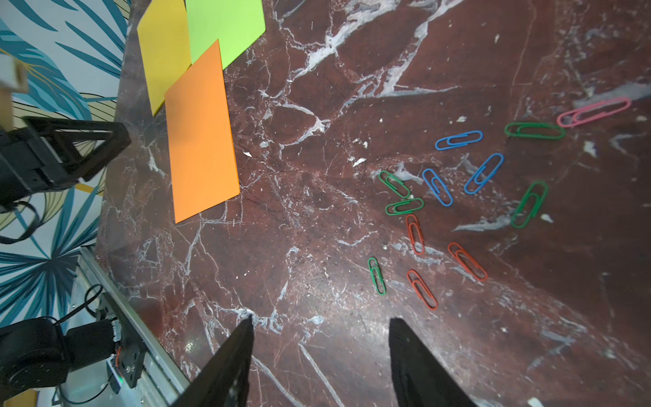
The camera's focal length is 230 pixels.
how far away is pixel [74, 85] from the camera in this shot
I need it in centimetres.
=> Approximately 52.0 centimetres
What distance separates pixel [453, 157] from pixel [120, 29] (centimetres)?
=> Approximately 79.6 centimetres
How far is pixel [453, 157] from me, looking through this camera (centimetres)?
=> Approximately 16.1 centimetres
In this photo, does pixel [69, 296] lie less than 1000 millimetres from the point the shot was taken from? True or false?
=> True
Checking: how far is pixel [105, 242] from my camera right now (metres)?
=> Approximately 0.506 metres
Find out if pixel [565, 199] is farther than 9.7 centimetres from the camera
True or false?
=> True
